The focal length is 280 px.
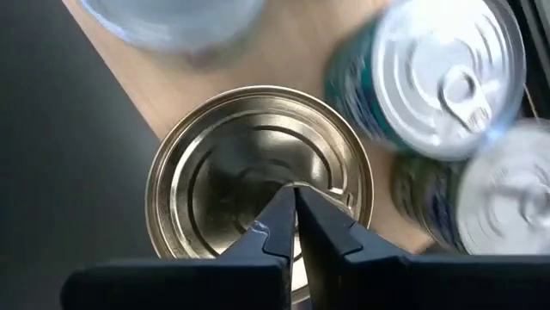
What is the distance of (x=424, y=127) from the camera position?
0.143 meters

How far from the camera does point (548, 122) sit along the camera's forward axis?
272 millimetres

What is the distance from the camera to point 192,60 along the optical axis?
0.586 feet

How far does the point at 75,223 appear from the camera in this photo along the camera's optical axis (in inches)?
8.57

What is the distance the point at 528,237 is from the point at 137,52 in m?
0.259

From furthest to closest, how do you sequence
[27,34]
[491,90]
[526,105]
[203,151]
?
[526,105] → [27,34] → [491,90] → [203,151]

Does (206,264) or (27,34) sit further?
(27,34)

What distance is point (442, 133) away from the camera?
0.475 feet

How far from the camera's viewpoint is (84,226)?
219 millimetres

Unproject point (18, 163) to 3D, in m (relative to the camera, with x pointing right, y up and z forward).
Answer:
(-0.191, -0.006, 0.207)

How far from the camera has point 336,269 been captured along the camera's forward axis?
0.200ft

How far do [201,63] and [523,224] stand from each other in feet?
0.710

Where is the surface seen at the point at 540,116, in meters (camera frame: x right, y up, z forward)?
(0.262, 0.038, 0.272)

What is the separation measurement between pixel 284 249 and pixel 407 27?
0.424ft

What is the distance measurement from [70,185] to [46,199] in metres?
0.020

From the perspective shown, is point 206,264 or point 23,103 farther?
point 23,103

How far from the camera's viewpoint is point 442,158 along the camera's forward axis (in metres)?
0.147
